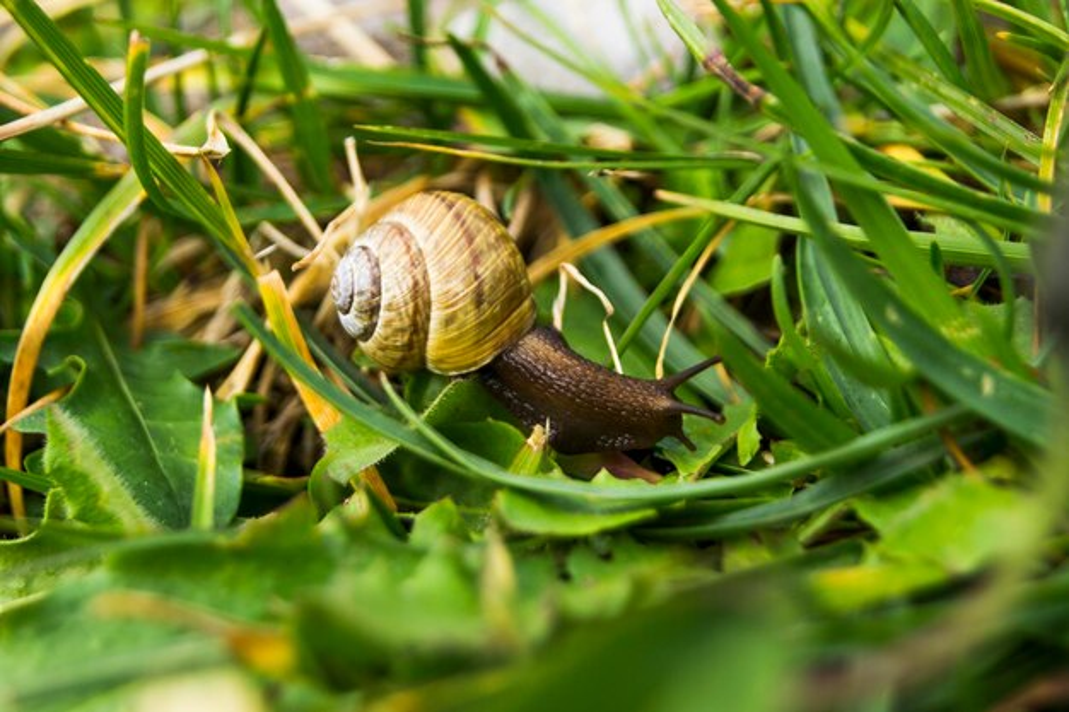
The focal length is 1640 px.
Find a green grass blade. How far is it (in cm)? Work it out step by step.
Location: (859, 236)
Opposite edges: (658, 195), (1030, 260)
Size in the image = sqrt((1030 - 658)^2 + (260 - 195)^2) = 378 px
Real size ≈ 3.7 cm
Distance from the camera = focal length * real size / size in the image = 1640 * 3.7 / 378 = 16.1 cm
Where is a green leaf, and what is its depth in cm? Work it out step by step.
Location: (934, 345)
Opposite edges: (798, 195), (1044, 441)
Size in the image = sqrt((1044 - 798)^2 + (441 - 195)^2) = 348 px
Real size ≈ 2.9 cm
Distance from the camera = focal length * real size / size in the image = 1640 * 2.9 / 348 = 13.7 cm
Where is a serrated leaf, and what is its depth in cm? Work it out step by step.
Location: (135, 443)
Opposite edges: (74, 390), (227, 521)
Size in the image = sqrt((227 - 74)^2 + (521 - 390)^2) = 201 px
Real size ≈ 2.2 cm
Distance from the camera = focal length * real size / size in the image = 1640 * 2.2 / 201 = 18.0 cm
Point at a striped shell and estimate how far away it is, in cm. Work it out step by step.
Location: (434, 287)
Opposite edges: (333, 292), (528, 282)
Size in the image = sqrt((528 - 333)^2 + (292 - 282)^2) = 195 px
Real size ≈ 2.2 cm
Distance from the camera = focal length * real size / size in the image = 1640 * 2.2 / 195 = 18.5 cm
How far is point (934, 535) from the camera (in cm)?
13.4
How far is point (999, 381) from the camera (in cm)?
13.8
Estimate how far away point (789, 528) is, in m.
0.15
